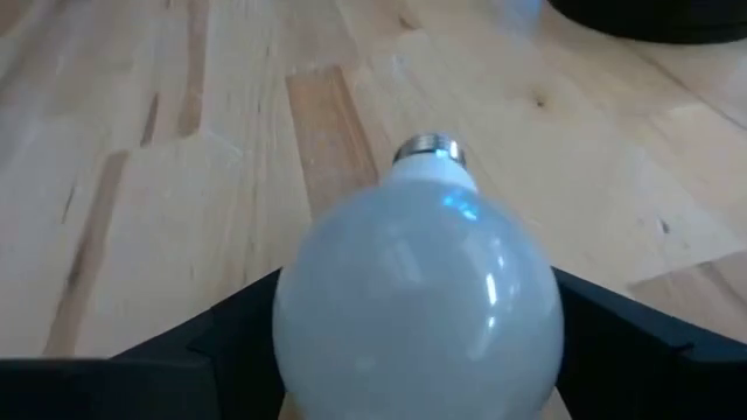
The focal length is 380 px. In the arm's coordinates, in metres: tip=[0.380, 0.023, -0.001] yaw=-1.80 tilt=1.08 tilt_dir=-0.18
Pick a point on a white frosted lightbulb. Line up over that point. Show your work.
White frosted lightbulb: at (418, 320)
Spot straight below the gripper: (417, 276)
Error right in the picture ~ -0.001 m
Error up in the picture ~ -0.029 m
Picture right, in the arm's axes = (cos(yaw), sin(yaw)) = (cos(-1.80), sin(-1.80)) = (-0.227, -0.974)
Picture up, in the arm's axes = (-sin(yaw), cos(yaw)) = (0.974, -0.227)
Move = error right * picture right + error up * picture up = -0.001 * (-0.227, -0.974) + (-0.029) * (0.974, -0.227) = (-0.028, 0.008) m
Target = tip + move = (0.380, 0.023) + (-0.028, 0.008) = (0.352, 0.031) m
Distance to move = sqrt((-0.028)**2 + 0.008**2) = 0.029 m
Lined up before the move (within 0.02 m)? 0.029 >= 0.02, so no
